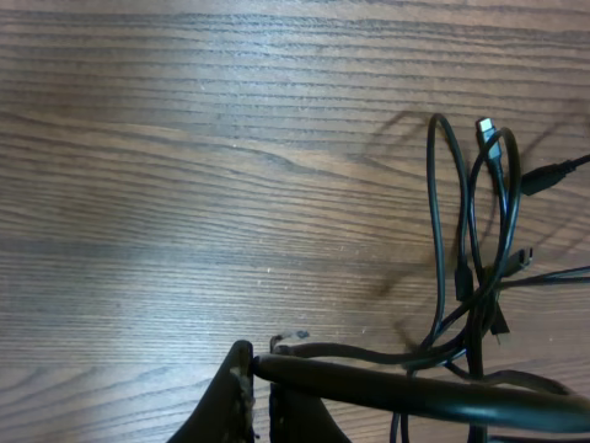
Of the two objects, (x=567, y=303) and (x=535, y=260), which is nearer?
(x=535, y=260)

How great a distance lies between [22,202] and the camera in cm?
21.2

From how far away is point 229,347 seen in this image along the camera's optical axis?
284 millimetres

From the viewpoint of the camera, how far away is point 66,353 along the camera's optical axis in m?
0.250

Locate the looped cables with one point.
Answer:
(477, 247)

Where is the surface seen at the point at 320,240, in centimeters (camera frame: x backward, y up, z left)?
(-27.5, -1.3, -1.7)

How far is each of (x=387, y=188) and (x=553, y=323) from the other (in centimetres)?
22.8

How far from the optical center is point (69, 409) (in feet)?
0.867

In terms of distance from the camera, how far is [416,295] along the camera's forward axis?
31.7cm

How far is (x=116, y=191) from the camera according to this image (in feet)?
0.738

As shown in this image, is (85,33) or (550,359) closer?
(85,33)

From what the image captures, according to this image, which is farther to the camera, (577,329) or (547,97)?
(577,329)

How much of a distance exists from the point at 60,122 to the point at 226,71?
0.307 ft

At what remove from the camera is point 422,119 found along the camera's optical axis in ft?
0.872

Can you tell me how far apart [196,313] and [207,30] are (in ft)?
0.574

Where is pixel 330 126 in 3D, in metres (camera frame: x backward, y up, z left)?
(-0.249, 0.059, -0.021)

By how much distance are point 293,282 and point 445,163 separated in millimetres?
134

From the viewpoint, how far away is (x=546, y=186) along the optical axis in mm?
312
